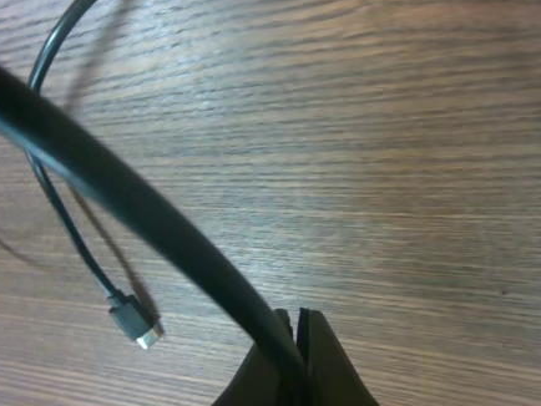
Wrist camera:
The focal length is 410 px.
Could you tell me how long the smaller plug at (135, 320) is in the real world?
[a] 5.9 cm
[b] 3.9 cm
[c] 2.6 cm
[c] 2.6 cm
